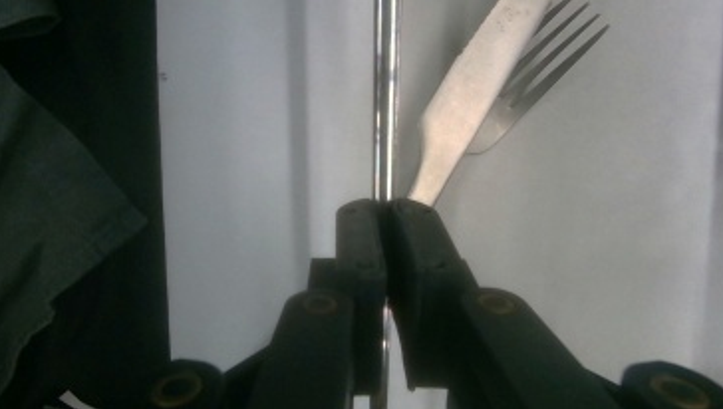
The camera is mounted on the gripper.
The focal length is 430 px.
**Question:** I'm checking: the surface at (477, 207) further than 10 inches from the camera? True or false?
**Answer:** False

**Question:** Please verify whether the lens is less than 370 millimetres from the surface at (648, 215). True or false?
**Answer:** True

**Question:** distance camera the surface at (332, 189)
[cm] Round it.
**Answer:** 17 centimetres

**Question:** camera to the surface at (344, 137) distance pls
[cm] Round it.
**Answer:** 16 centimetres

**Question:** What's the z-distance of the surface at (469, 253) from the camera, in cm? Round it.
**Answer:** 17 centimetres

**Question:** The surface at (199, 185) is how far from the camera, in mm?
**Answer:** 160 millimetres

